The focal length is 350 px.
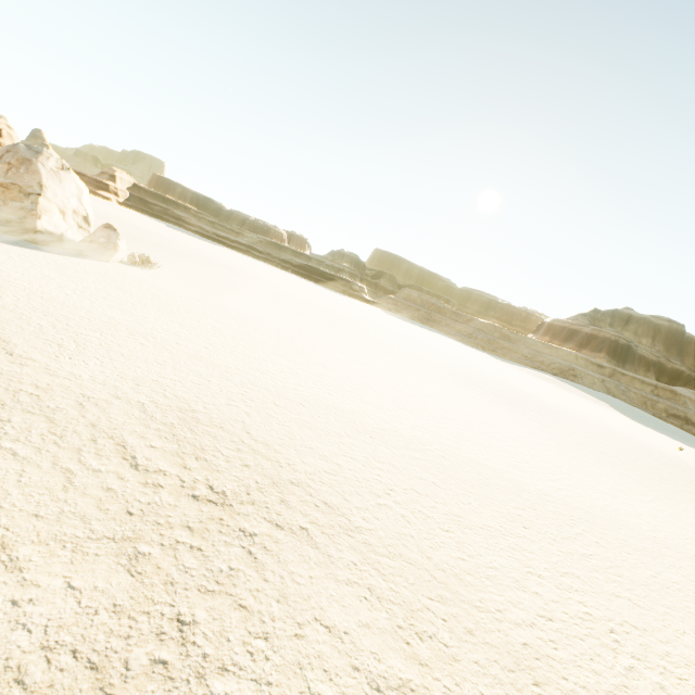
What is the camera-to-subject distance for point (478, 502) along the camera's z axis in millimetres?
7457

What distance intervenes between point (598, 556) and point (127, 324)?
12660 mm

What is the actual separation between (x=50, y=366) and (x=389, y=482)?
654 centimetres

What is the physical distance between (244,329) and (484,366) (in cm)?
3962

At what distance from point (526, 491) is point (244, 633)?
827 cm

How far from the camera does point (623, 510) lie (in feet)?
34.9

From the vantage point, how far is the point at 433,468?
27.1ft

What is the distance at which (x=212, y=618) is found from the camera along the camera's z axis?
317cm

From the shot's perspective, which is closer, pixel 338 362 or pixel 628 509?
pixel 628 509

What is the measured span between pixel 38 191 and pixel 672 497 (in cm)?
3027

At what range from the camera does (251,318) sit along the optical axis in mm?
17219

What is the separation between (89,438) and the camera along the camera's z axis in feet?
15.8

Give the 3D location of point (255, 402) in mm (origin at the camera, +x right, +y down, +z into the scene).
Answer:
(-2115, 1264, 8008)

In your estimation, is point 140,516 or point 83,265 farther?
point 83,265

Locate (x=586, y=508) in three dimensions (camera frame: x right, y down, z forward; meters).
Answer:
(6.61, 4.45, 9.59)

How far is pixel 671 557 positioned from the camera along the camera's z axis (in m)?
8.57

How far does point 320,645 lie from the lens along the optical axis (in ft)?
10.9

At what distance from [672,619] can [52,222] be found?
2344 centimetres

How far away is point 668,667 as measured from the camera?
483 centimetres

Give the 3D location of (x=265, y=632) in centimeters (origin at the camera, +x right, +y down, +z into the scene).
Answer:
(-76, 265, 323)

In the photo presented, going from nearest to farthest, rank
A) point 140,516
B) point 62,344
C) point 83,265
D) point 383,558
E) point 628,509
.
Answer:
point 140,516
point 383,558
point 62,344
point 628,509
point 83,265

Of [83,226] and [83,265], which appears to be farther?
[83,226]

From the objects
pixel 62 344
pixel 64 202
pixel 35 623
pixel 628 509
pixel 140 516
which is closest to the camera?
pixel 35 623
